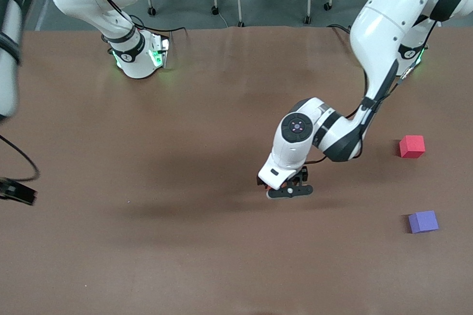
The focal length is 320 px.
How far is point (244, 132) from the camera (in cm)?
120.0
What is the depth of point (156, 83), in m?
1.281
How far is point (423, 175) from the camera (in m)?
1.126
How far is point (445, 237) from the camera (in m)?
1.046
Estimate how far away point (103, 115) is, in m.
1.237
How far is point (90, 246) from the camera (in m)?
1.059
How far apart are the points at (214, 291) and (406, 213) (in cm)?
69.1
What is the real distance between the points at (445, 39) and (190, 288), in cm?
140.8
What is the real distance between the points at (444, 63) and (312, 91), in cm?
56.6
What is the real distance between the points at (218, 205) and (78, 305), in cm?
53.1
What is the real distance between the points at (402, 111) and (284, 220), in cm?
62.4
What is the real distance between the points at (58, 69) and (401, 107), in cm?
139.5
